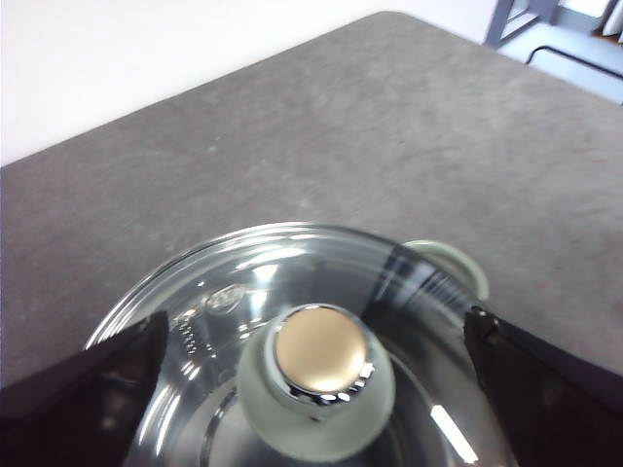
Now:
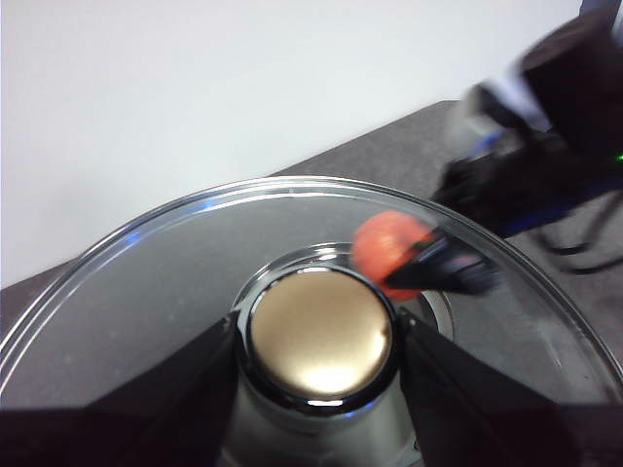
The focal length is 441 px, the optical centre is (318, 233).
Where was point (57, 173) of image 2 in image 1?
out of view
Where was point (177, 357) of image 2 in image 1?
on the gripper
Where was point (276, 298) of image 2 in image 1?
moved
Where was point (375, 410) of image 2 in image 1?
moved
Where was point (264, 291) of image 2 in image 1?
moved
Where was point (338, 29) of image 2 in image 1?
out of view
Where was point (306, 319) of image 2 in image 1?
moved
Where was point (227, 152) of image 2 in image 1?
[77, 64]
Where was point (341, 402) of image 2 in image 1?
moved
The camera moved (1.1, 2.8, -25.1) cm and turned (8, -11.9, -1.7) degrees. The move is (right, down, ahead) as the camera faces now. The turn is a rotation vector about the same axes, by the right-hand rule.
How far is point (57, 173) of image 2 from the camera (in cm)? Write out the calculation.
Match in image 1: out of view, so can't triangulate
Estimated depth ≈ 67.4 cm
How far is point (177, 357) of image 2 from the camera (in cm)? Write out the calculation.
Match in image 1: it moves with the camera, so can't triangulate
Estimated depth ≈ 9.9 cm
